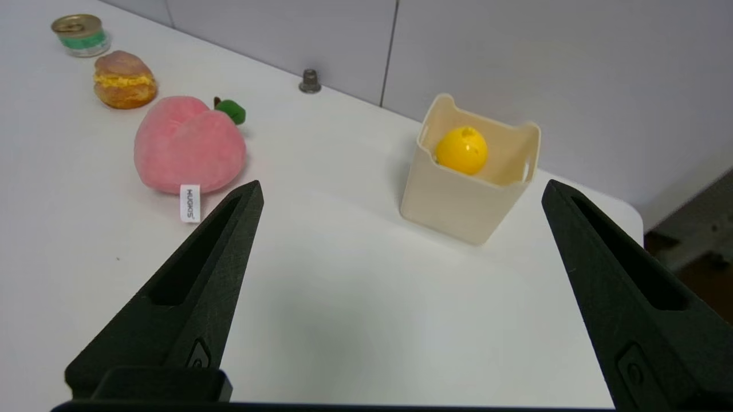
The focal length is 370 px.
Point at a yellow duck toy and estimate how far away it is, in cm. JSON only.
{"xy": [462, 150], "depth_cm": 39.1}
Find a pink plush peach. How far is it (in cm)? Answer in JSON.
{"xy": [189, 146], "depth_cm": 39.5}
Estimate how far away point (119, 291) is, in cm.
36.6
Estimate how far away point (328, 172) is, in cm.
49.8
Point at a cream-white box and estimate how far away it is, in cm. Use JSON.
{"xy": [457, 209], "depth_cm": 40.9}
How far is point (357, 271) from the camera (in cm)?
41.3
